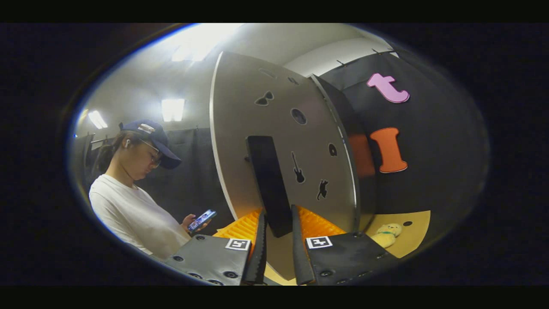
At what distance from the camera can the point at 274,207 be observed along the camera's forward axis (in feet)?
0.422

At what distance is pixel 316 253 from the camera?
0.059 metres

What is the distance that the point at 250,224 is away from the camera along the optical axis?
106mm

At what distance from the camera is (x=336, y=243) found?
0.066 m

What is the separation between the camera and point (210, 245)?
64 mm

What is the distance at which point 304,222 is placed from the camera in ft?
0.354

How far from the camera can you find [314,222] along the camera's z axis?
107 millimetres

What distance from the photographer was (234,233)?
90mm

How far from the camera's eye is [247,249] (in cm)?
6.6
